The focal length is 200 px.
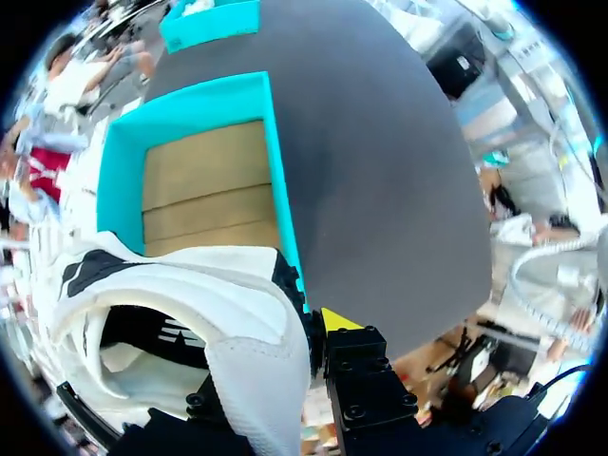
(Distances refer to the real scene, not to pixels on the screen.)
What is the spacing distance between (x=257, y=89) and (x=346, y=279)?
37.9 cm

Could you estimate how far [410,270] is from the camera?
0.396 meters

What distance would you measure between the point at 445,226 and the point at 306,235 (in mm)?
359

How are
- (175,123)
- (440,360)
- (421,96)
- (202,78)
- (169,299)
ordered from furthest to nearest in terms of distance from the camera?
(440,360) > (421,96) > (202,78) > (175,123) > (169,299)

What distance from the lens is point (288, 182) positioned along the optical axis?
14.50 inches

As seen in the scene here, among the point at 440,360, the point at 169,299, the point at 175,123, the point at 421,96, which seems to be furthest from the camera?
the point at 440,360

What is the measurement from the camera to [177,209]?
0.329 meters

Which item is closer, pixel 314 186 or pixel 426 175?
pixel 314 186

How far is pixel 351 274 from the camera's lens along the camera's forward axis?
1.232 ft

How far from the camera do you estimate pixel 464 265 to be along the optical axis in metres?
0.424

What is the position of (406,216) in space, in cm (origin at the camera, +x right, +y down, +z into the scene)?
(22.8, -3.6, 40.1)

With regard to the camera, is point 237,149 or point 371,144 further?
point 371,144

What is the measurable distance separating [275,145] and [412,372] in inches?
74.16

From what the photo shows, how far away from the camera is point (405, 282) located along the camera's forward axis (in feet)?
1.287

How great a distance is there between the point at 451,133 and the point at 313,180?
50.9 centimetres

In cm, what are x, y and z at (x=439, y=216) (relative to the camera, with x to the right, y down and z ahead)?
(34.1, -4.1, 41.7)

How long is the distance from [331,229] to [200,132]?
0.336 m

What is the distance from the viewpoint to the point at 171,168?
330 millimetres

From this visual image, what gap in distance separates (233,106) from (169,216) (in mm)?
237

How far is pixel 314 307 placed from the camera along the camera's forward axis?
36.1 cm

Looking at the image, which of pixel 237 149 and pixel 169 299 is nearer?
pixel 169 299

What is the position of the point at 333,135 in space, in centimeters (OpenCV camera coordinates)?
(6.7, -20.6, 38.8)

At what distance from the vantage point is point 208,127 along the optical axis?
33.9 centimetres
